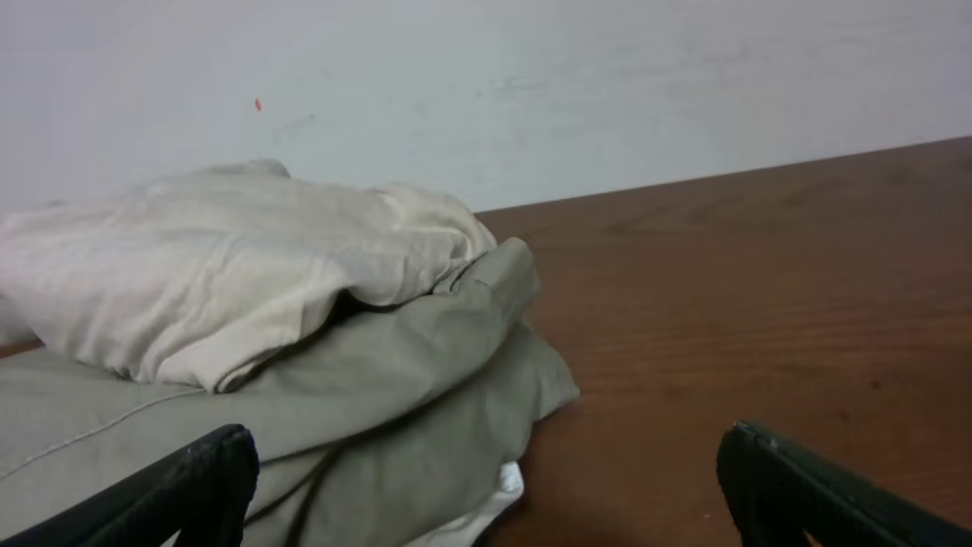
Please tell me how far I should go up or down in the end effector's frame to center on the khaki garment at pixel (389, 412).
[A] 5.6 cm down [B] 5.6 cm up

A

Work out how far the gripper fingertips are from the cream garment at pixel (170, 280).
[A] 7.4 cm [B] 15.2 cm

B

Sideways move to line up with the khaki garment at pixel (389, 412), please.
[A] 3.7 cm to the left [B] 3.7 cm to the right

A

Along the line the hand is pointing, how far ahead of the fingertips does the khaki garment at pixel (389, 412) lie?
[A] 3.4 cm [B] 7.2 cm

B

